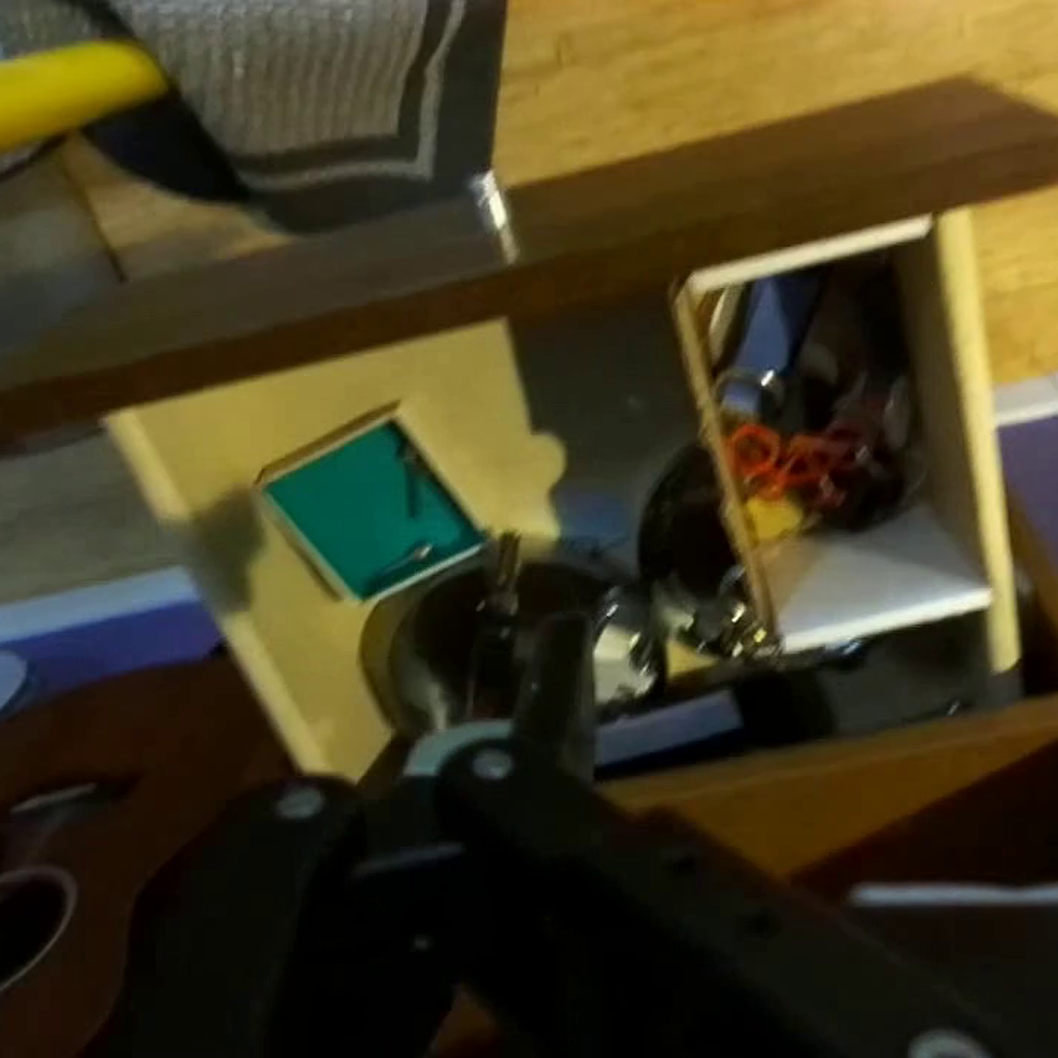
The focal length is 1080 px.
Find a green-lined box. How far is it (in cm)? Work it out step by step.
Position in the image: (372, 509)
Opposite edges: (324, 453), (419, 578)
Size in pixels = √((419 - 324)² + (578 - 453)²) = 157 px
Real size ≈ 6.8 cm
Depth = focal length · real size / size in pixels = 1080 · 6.8 / 157 = 46.8 cm
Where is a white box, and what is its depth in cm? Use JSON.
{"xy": [886, 581], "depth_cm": 40.4}
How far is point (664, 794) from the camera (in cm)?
40.2
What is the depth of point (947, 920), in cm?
9.5
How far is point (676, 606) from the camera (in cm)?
49.3
